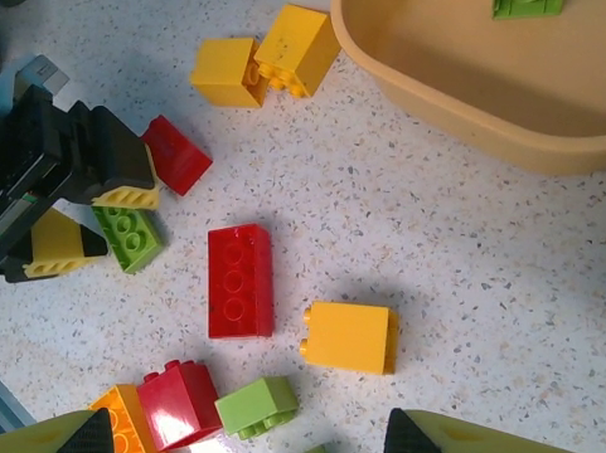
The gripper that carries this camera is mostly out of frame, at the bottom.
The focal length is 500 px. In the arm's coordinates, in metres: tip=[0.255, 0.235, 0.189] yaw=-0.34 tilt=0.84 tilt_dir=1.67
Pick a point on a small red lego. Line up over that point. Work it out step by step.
Small red lego: pixel (179, 397)
Going straight down, the gripper lands at: (398, 406)
Gap right in the image: about -0.111 m
Gap up in the image: about 0.006 m
Image right, in the arm's axes = (cos(yaw), sin(yaw)) = (cos(-0.34), sin(-0.34)) = (0.943, -0.333)
Image up, in the arm's axes = (-sin(yaw), cos(yaw)) = (0.333, 0.943)
Move = gap right * image right + gap up * image up = -0.111 * (0.943, -0.333) + 0.006 * (0.333, 0.943) = (-0.103, 0.043) m
Target = tip + move = (0.255, 0.235) + (-0.103, 0.043) = (0.152, 0.278) m
Distance to move = sqrt((-0.103)^2 + 0.043^2) = 0.112 m
Lined up to begin with (within 0.02 m)? 0.112 >= 0.02, so no
